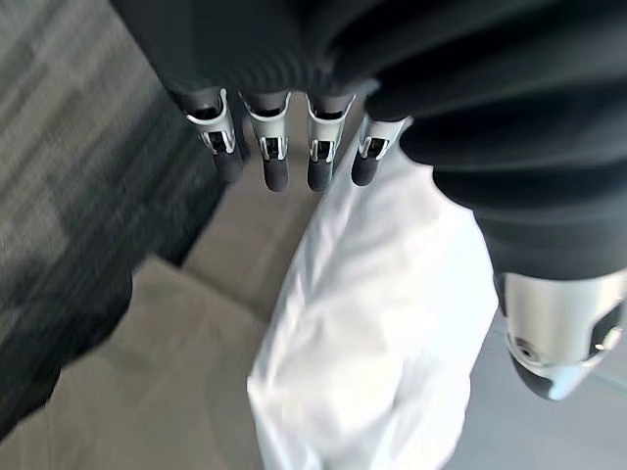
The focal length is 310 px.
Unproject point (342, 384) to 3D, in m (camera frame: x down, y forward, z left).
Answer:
(0.122, 0.283, -0.021)

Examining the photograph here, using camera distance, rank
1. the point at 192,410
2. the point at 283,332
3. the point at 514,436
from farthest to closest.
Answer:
1. the point at 514,436
2. the point at 192,410
3. the point at 283,332

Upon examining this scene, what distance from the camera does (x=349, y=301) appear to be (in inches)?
11.94

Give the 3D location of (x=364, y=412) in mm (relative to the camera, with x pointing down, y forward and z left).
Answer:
(151, 291, -42)

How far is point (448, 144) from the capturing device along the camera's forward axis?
0.065 meters

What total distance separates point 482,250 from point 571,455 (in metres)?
0.933

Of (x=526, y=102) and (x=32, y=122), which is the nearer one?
(x=526, y=102)

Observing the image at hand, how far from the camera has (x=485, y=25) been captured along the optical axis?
1.80 inches

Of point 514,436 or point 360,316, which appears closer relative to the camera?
point 360,316

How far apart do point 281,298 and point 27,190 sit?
49.1 cm

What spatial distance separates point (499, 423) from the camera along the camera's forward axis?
3.286 feet

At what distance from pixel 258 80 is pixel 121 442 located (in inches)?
16.65

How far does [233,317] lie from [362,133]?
10.70 inches

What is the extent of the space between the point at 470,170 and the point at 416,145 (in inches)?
0.53

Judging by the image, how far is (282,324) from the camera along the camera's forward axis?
0.282 m

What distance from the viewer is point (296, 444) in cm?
24.5

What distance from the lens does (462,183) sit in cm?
7.2

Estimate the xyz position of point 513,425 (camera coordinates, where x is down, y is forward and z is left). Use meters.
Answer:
(0.551, 0.978, -0.617)

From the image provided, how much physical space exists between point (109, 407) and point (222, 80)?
43.6 cm

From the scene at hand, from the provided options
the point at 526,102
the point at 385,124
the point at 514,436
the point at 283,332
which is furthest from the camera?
the point at 514,436

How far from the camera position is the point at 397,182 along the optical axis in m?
0.343

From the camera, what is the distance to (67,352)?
58.6 centimetres

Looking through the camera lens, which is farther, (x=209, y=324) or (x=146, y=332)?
(x=146, y=332)
